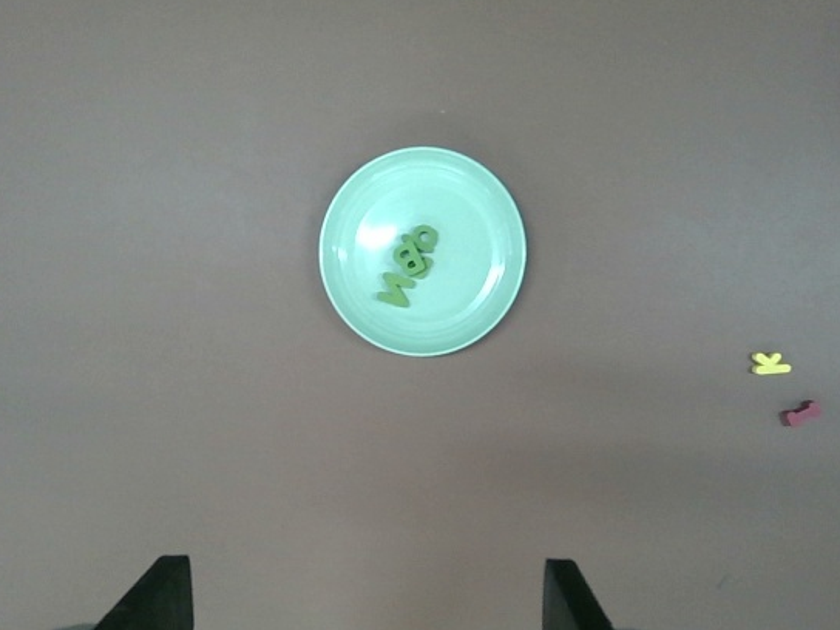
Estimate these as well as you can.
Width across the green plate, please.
About 8.0 inches.
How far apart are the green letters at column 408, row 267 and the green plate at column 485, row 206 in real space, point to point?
About 3.8 inches.
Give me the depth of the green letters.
About 23.3 inches.
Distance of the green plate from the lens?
About 22.9 inches.
